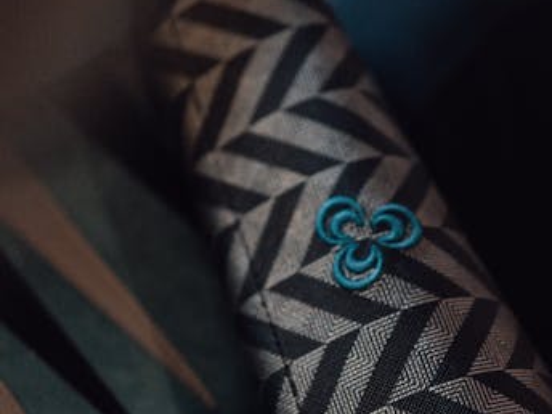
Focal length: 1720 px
Not the length, the width: how wide is the decorative knot button seen at x=365, y=238 in mm? Use a full sentence.

To fit around the decorative knot button seen at x=365, y=238, the fingers should spread 26 mm.

From this vantage point, how far off is the decorative knot button seen at x=365, y=238 in mm? Use a full sentence.

The decorative knot button seen at x=365, y=238 appears at a camera distance of 466 mm.

